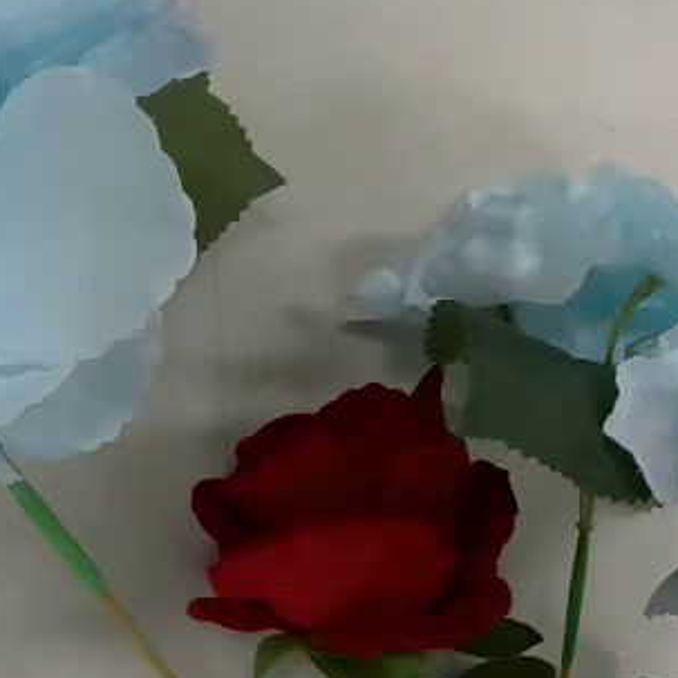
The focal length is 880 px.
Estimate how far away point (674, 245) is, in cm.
24.4
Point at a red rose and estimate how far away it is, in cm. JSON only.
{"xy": [372, 520], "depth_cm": 24.0}
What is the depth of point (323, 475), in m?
0.246
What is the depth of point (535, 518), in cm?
31.0
